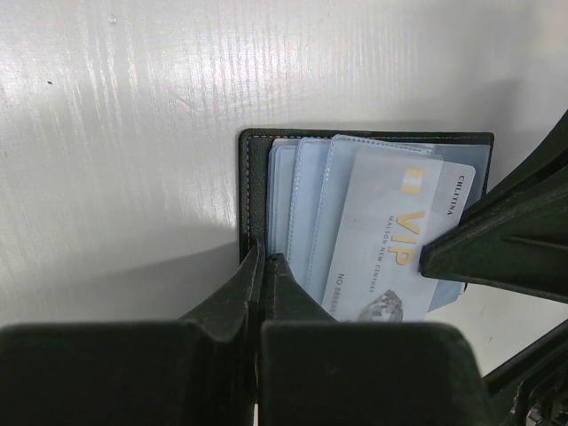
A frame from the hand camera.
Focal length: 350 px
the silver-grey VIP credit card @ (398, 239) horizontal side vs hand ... Right.
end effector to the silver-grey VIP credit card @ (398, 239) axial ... 1.1 cm.
